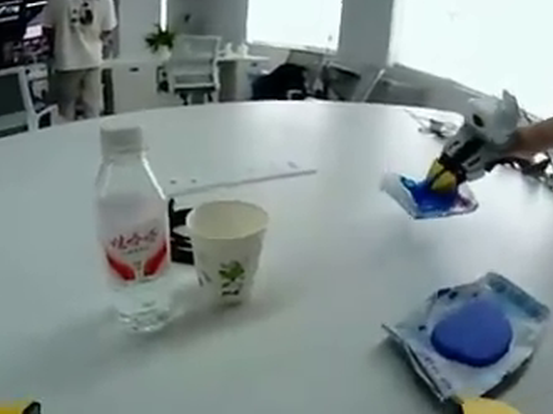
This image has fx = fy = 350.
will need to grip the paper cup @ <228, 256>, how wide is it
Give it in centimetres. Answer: Around 5.5 cm.
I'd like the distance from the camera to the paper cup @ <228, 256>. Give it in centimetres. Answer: Around 29.3 cm.
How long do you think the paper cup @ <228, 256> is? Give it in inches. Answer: Around 3.7 in.
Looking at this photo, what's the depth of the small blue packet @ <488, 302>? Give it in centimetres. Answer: Around 31.8 cm.
